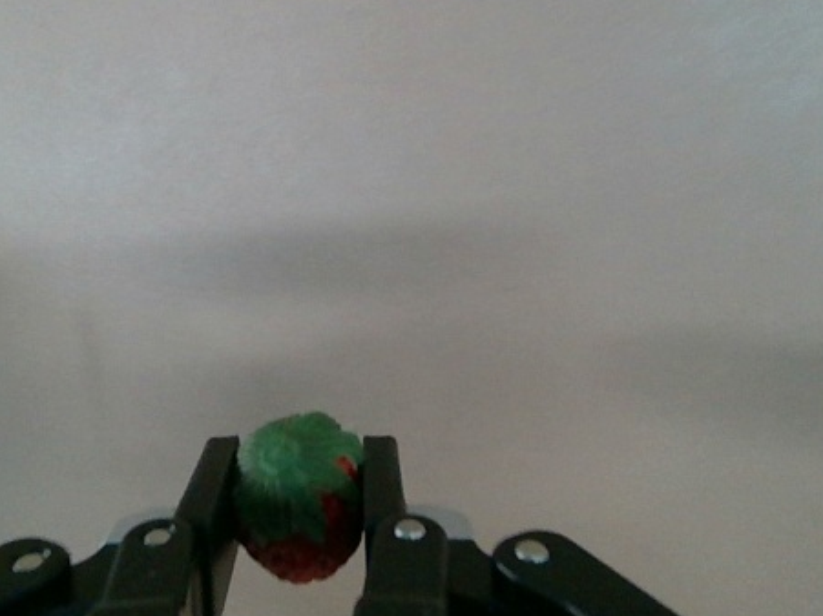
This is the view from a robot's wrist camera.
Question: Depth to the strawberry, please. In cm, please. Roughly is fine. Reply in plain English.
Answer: 13 cm.

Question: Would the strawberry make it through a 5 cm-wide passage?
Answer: yep

